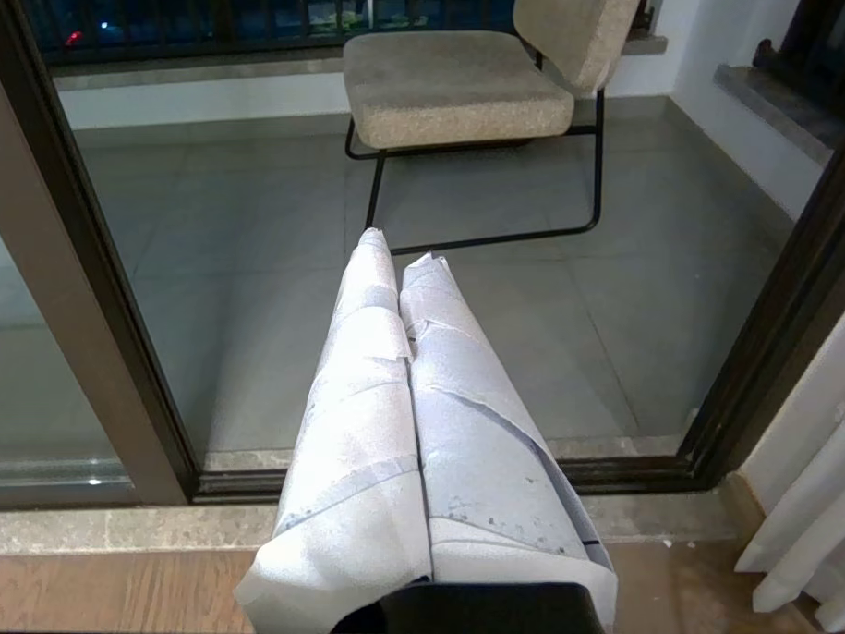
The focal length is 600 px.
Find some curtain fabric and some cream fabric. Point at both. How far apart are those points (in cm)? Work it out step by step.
Curtain fabric: pixel (843, 543), depth ~ 79.6 cm
Cream fabric: pixel (444, 88), depth ~ 151.8 cm
Gap in the image plane ~ 98.3 cm
Depth gap = 151.8 - 79.6 = 72.2 cm
Distance = sqrt(gap in the image plane**2 + depth gap**2) = sqrt(98.3**2 + 72.2**2) = 122.0 cm
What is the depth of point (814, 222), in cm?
73.7
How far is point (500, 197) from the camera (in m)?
1.86
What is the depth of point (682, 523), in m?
1.04
